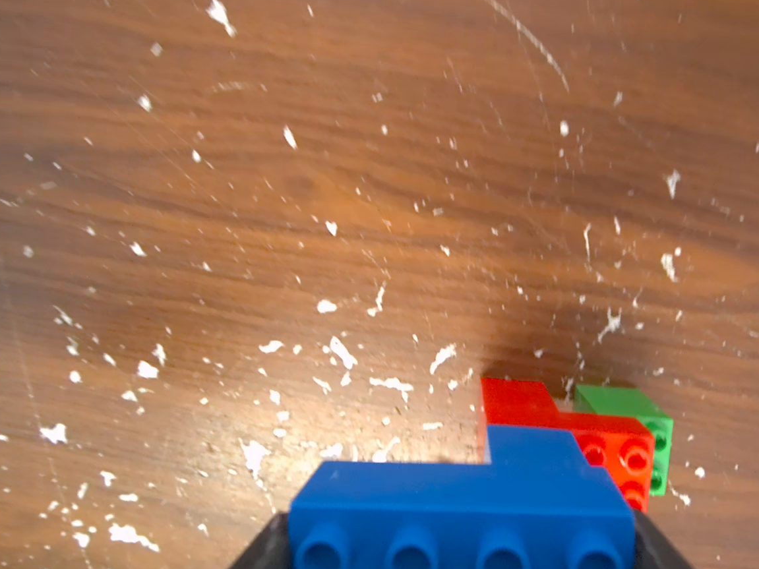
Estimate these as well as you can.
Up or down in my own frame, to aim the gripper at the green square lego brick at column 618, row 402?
Down.
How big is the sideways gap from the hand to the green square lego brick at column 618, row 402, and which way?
Right 8.0 centimetres.
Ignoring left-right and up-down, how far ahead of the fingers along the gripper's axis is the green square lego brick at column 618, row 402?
Approx. 10.3 centimetres.
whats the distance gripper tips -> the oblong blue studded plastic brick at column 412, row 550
Approx. 2.0 centimetres.
